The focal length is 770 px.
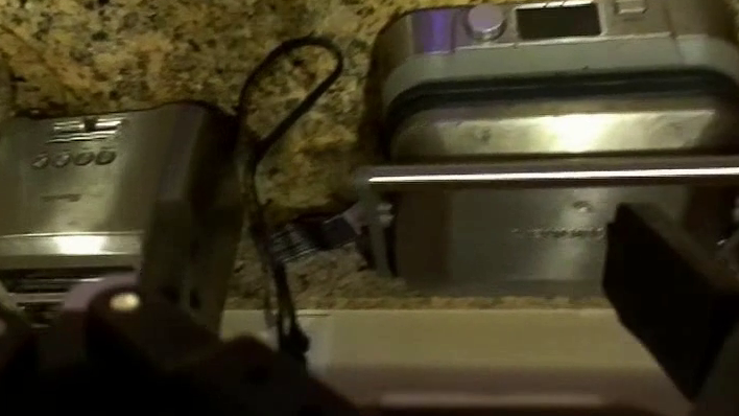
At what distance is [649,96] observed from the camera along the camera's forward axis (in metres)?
0.62

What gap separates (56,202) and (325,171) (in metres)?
0.28

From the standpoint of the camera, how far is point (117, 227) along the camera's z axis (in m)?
0.66

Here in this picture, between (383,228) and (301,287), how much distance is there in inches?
8.51

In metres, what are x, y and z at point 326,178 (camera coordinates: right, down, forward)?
(-0.048, -0.033, 0.838)

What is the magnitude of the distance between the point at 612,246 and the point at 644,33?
51.9 cm

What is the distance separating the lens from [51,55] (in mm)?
715

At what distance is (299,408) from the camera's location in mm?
87

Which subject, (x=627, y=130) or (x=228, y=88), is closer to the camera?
(x=627, y=130)

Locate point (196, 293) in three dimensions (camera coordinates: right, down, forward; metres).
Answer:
(-0.166, 0.082, 0.724)

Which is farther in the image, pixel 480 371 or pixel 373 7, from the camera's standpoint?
pixel 480 371

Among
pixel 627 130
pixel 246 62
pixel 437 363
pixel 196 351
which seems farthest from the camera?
pixel 437 363

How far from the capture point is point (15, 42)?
702 millimetres

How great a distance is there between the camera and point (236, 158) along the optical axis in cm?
81.1

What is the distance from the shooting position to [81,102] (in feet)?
2.50

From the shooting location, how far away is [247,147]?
80.2 centimetres

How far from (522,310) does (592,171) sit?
0.30 metres

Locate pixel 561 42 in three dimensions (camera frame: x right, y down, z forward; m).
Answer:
(0.152, -0.134, 0.640)

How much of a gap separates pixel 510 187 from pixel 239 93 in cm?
29.5

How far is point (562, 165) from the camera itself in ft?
1.91

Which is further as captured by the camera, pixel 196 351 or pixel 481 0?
pixel 481 0

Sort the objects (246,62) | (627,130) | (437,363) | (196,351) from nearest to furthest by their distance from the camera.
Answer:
(196,351), (627,130), (246,62), (437,363)

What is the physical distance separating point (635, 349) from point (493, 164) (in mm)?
336
